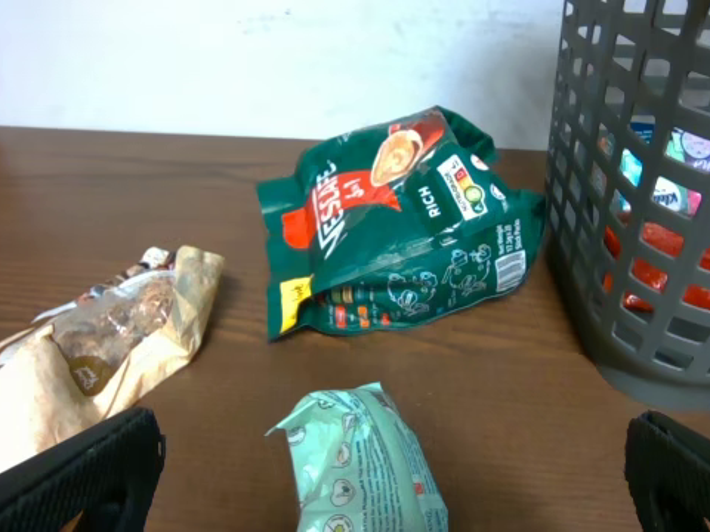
Operator: Quick sanity check: the spot at pixel <398, 135> more than 20 centimetres out from the camera?
Robot: Yes.
Operator: What's the camera's distance to the spot at pixel <55, 353>?
Robot: 26.5 centimetres.
Operator: Give me the range from the camera to the spot at pixel <650, 59>.
Robot: 21.5 centimetres.
